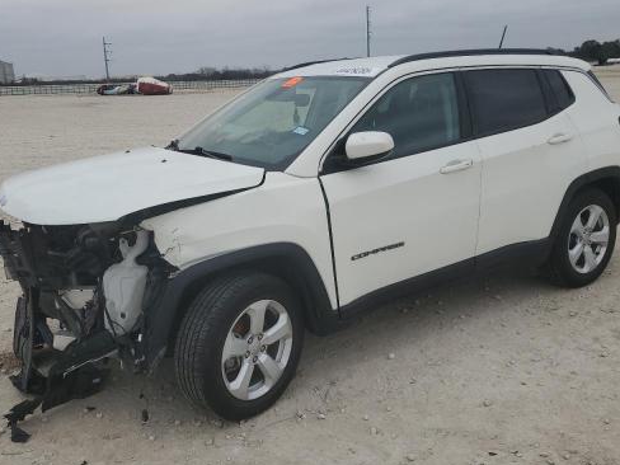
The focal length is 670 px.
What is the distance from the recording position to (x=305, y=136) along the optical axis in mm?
3834

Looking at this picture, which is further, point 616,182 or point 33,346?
point 616,182

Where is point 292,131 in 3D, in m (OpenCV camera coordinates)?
(-0.10, -0.60, 3.98)

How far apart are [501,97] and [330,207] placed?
1.75 metres

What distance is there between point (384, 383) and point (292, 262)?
100cm

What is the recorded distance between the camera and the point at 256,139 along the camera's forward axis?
414cm

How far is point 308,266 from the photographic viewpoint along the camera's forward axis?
3.58m

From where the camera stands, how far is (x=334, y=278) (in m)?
3.72

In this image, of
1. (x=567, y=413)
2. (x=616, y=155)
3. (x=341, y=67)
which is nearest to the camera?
(x=567, y=413)

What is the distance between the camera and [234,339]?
11.2ft

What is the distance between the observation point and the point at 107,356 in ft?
11.1

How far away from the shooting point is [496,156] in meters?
4.42

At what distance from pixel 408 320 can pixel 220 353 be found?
190 cm

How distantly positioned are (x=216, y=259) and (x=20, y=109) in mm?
37465

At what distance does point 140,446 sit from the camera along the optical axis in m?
3.41

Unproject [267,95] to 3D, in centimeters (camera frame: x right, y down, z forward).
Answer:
(-29, -94, 461)

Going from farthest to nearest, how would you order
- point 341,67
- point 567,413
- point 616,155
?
point 616,155 → point 341,67 → point 567,413

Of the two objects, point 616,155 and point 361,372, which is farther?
point 616,155

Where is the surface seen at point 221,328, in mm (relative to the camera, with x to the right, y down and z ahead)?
(-438, 475, 3301)

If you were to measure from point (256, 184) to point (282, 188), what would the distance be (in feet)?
0.49

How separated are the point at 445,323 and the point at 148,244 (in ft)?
7.69

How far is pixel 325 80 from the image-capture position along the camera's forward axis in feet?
14.2
